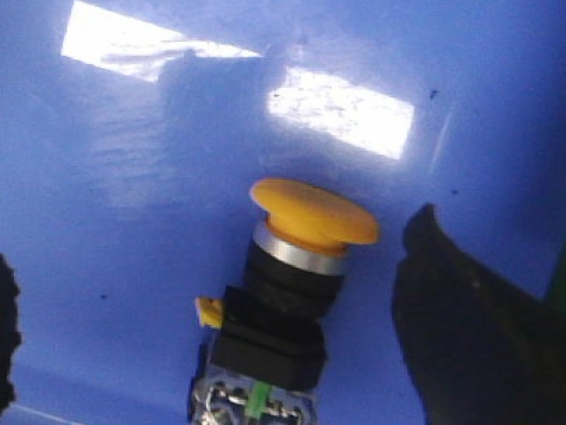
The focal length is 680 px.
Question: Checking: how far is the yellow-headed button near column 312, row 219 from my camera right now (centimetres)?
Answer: 18.7cm.

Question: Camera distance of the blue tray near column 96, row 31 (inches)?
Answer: 8.6in.

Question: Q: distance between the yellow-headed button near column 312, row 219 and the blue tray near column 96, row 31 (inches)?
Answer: 3.6in.

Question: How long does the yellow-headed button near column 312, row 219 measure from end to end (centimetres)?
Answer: 3.6cm.

